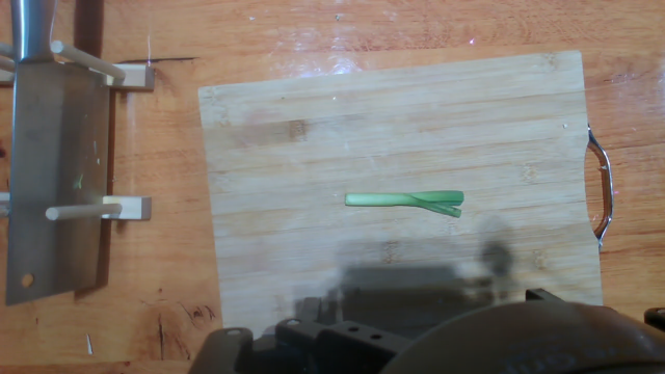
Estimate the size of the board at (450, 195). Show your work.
Real size ~ 32.3 cm
Edge pixels: (213, 219), (584, 183)
Apparent size = sqrt((584 - 213)**2 + (219 - 183)**2) = 373 px
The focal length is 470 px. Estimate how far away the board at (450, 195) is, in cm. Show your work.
Depth = focal length * real size / apparent size = 470 * 32.3 / 373 = 40.7 cm
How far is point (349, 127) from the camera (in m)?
0.41
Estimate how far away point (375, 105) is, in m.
0.41
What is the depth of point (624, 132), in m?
0.42
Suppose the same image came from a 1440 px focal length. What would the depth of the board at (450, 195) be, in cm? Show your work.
Depth = focal length * real size / apparent size = 1440 * 32.3 / 373 = 124.7 cm
